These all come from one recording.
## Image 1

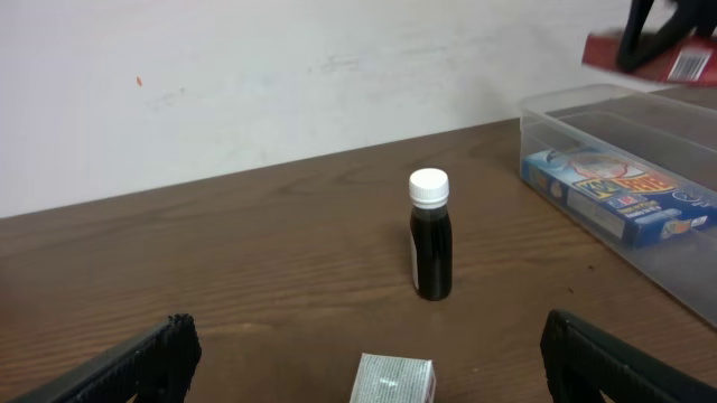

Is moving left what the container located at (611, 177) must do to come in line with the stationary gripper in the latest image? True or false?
True
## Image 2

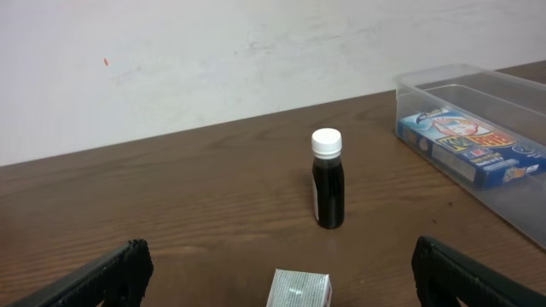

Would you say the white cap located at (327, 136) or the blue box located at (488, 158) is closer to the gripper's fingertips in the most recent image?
white cap
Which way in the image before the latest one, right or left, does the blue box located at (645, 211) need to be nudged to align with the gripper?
left
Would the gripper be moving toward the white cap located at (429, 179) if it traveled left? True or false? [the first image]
False
